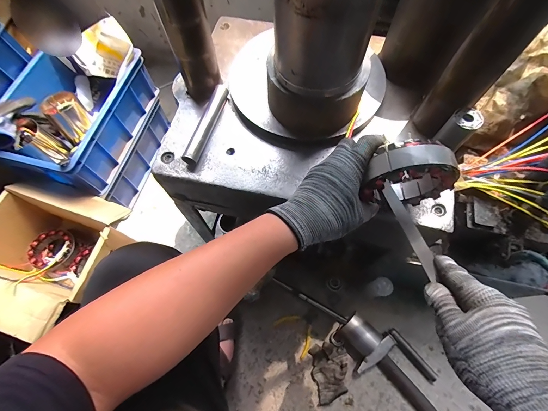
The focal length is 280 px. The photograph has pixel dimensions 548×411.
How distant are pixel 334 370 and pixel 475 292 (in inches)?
20.90

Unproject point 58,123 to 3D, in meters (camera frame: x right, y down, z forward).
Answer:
(-0.577, -0.220, 0.745)

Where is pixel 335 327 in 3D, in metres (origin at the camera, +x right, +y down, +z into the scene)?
(0.162, 0.322, 0.746)

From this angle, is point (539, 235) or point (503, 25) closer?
point (503, 25)

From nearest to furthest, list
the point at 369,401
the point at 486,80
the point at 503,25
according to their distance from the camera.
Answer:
the point at 503,25 → the point at 486,80 → the point at 369,401

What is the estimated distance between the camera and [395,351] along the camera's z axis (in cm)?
73.0

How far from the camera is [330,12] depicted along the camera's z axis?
0.283 m

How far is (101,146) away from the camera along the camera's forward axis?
71.5 cm

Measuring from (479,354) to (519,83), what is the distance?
0.514 m

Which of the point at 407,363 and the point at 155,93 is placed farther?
the point at 155,93

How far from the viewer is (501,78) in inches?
21.09

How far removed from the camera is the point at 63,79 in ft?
2.657

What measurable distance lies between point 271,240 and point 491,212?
0.427m

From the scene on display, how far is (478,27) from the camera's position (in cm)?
32.4

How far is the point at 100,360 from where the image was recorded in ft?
0.786

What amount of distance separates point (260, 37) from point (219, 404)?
614 millimetres

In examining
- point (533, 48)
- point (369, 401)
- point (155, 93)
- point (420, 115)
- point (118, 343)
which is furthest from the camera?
point (155, 93)

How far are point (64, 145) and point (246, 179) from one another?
2.169 ft

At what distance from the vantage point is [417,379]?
70.9cm

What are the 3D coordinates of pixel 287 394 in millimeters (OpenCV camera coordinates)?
(33, 466, 696)

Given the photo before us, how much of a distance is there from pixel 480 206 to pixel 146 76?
874 millimetres

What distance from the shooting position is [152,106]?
0.870m

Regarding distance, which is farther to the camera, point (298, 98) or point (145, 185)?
point (145, 185)
